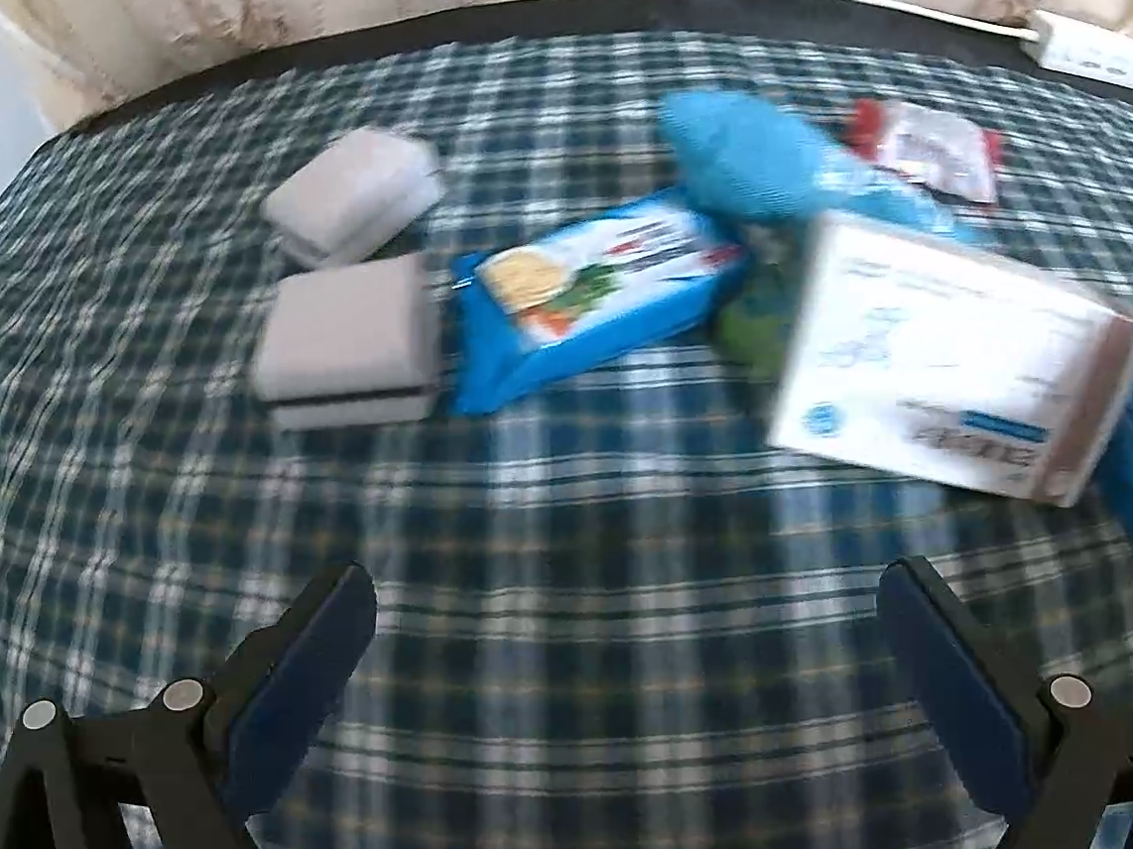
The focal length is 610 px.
Which way should the gripper drift, right or left, to bump into the white box @ (932, 361)?
1: right
2: left
1

To protect a centred gripper from the white box @ (932, 361), on which side should a bumper pad go, left or right?
1: right
2: left
1

